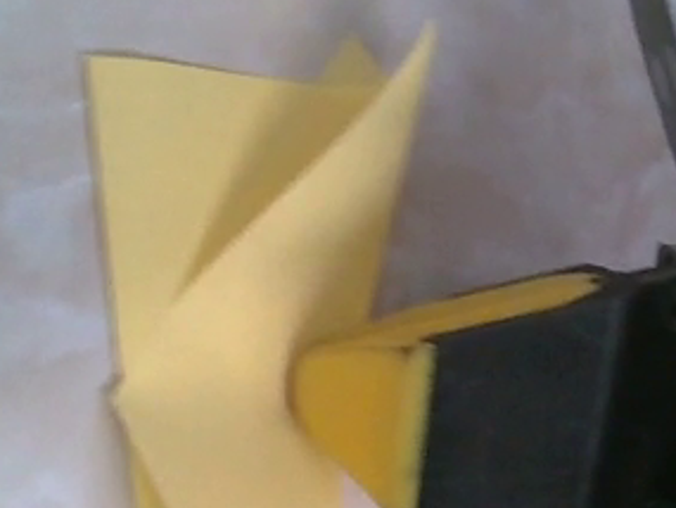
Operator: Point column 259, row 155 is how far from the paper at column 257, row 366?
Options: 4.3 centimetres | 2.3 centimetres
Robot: 4.3 centimetres
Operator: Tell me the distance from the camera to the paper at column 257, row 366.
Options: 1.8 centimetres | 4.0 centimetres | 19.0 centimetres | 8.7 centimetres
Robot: 19.0 centimetres
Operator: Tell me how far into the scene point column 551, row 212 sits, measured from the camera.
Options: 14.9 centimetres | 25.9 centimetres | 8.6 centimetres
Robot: 25.9 centimetres
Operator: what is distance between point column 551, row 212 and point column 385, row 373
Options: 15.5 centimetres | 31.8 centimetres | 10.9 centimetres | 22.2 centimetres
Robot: 10.9 centimetres
